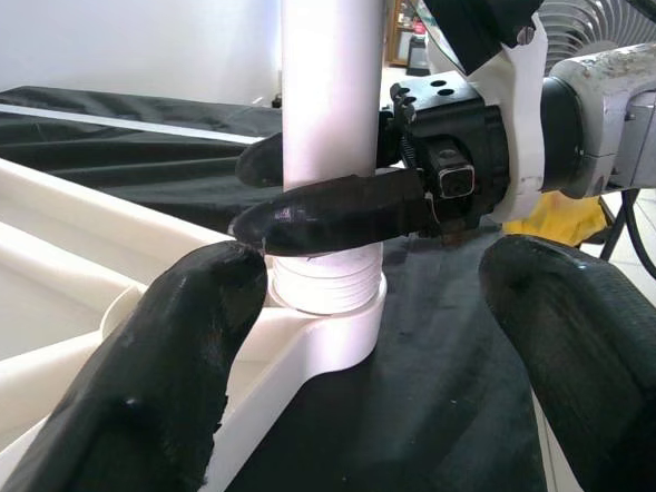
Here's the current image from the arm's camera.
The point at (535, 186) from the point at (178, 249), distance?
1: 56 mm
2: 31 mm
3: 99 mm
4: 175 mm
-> 4: 175 mm
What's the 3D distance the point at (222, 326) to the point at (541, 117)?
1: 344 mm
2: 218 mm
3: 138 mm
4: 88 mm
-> 3: 138 mm
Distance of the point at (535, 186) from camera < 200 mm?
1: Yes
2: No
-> 1: Yes
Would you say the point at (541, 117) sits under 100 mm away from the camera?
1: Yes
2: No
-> 2: No
